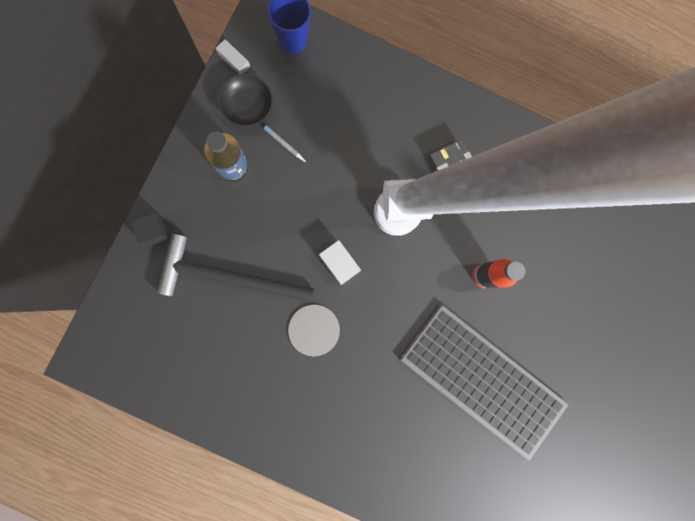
Operator: Camera distance of the block seen at <233, 57>?
A. 308 cm
B. 47 cm
C. 165 cm
D. 88 cm
Robot: D. 88 cm
Operator: camera distance: the pen seen at <283, 142> less than the bottle seen at <226, 156>?
A. Yes
B. No
Robot: B. No
Operator: For this image, determine the depth of pixel <121, 112>.
A. 119 cm
B. 80 cm
Robot: A. 119 cm
Operator: Where along the depth axis is pixel <402, 484>, counting from the camera?
A. 52 cm
B. 229 cm
C. 85 cm
D. 140 cm
Robot: C. 85 cm
Operator: Depth of pixel <297, 331> from the viewer?
A. 39 cm
B. 18 cm
C. 86 cm
Robot: C. 86 cm
Operator: How far back from the lens is pixel <355, 263>?
A. 156 cm
B. 46 cm
C. 85 cm
Robot: C. 85 cm
Operator: Say the depth of pixel <367, 187>.
A. 348 cm
B. 177 cm
C. 90 cm
D. 684 cm
Robot: C. 90 cm
